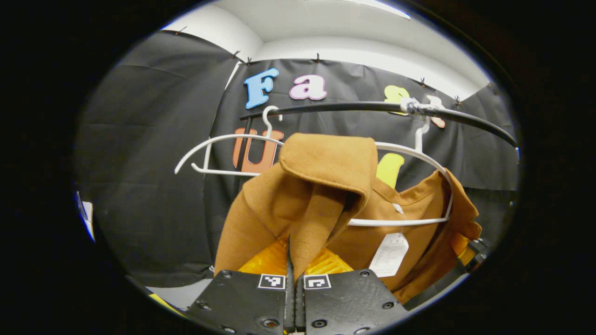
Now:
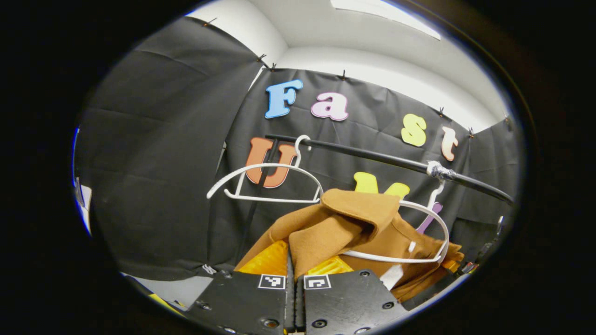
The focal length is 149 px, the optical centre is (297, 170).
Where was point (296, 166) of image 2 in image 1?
[268, 137]
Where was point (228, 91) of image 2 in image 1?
[206, 89]
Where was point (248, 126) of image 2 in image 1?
[231, 119]
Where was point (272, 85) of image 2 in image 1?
[249, 77]
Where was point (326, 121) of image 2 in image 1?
[306, 102]
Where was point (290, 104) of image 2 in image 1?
[268, 91]
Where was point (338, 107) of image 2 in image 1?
[316, 87]
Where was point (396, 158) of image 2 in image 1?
[365, 103]
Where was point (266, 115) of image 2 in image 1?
[247, 106]
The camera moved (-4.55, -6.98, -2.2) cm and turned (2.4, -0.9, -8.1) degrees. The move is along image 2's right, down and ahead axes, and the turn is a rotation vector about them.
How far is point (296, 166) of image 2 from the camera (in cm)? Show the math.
In image 1: (268, 137)
Lens distortion: too large to triangulate
Depth by eye ≈ 35.3 cm
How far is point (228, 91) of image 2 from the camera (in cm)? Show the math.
In image 1: (206, 89)
Lens distortion: too large to triangulate
Depth by eye ≈ 74.0 cm
